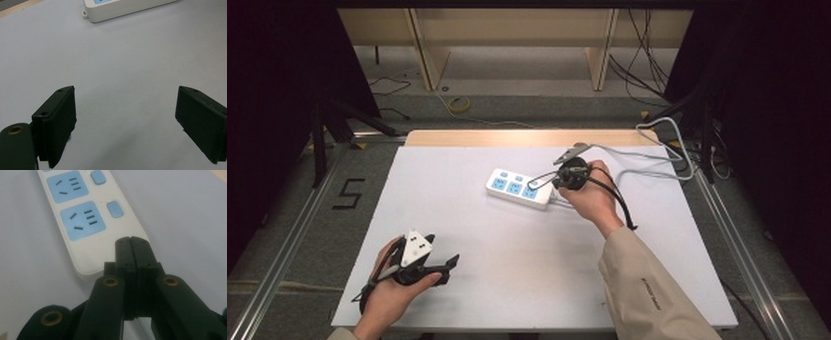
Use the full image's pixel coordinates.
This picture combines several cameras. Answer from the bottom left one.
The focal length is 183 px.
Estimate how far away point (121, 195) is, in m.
0.185
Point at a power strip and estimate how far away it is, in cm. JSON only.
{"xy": [79, 210], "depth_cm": 17.3}
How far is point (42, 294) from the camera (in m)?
0.167
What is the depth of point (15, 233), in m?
0.189
